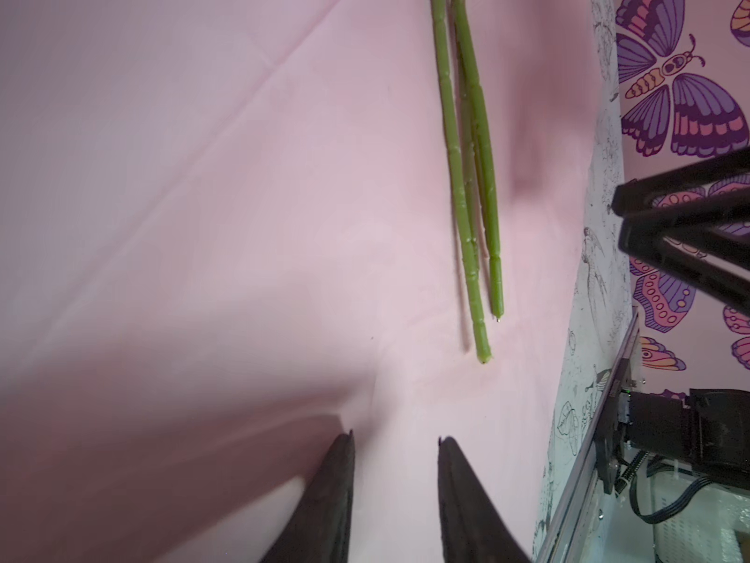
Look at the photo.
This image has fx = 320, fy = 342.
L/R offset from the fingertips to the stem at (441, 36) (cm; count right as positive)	+2.2
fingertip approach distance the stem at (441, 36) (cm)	9.9
